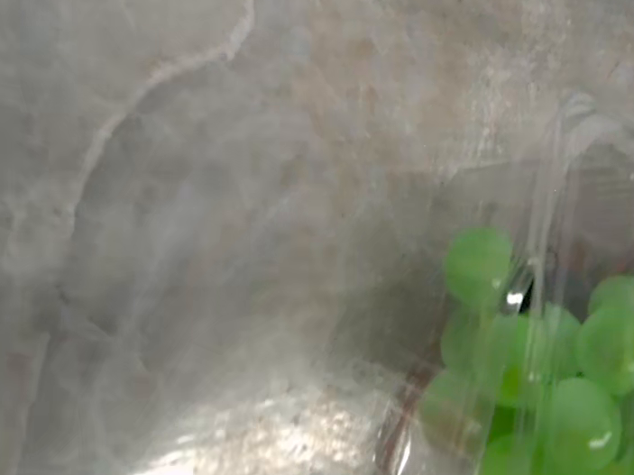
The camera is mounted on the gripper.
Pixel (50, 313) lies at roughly 13.6cm from the camera.
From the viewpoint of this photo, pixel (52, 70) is 13.2cm away.
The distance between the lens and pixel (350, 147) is 15.8cm.
